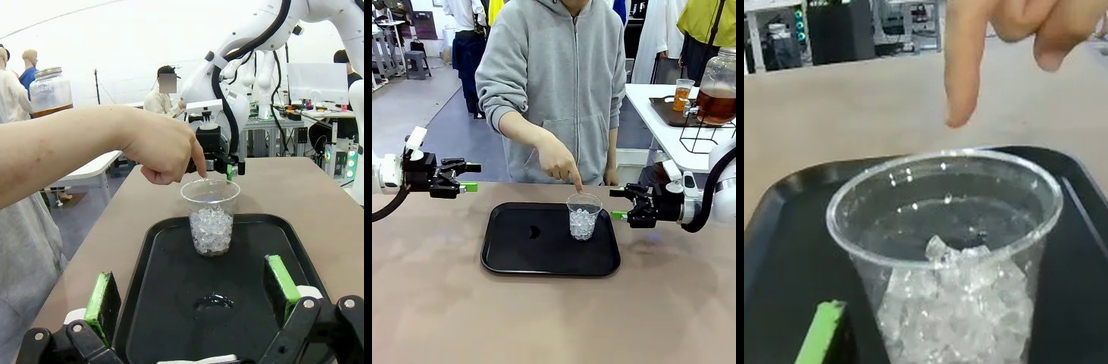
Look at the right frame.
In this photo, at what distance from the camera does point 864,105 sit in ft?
2.13

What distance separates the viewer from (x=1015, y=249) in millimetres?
179

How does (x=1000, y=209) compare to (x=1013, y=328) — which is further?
(x=1000, y=209)

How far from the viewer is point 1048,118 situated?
22.43 inches

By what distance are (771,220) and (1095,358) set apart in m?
0.26

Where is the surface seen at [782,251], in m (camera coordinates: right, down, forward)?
(-0.104, 0.052, 0.382)

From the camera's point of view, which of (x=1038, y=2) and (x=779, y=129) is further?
(x=779, y=129)

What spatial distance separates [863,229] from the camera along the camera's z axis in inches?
9.01

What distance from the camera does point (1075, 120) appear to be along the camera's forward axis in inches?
21.94

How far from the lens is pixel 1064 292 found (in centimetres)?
31.4

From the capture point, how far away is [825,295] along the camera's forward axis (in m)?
0.33

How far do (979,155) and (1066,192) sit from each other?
19.9 cm

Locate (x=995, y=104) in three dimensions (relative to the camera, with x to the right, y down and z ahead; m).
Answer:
(0.082, -0.090, 0.621)

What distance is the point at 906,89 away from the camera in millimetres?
694

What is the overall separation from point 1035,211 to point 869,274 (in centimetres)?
7.3

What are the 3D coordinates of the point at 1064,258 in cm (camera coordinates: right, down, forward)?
(9.1, 5.1, 34.4)

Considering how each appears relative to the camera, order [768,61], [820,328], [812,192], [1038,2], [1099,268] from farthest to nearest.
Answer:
[768,61] → [812,192] → [1099,268] → [1038,2] → [820,328]

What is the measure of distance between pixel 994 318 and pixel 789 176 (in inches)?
11.82

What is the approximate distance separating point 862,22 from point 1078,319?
2598mm

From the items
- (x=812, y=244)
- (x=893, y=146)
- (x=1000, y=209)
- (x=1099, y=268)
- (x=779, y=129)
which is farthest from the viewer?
(x=779, y=129)

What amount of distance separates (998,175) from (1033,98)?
418 mm

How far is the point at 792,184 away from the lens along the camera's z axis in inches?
18.01

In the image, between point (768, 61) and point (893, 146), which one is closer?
point (893, 146)
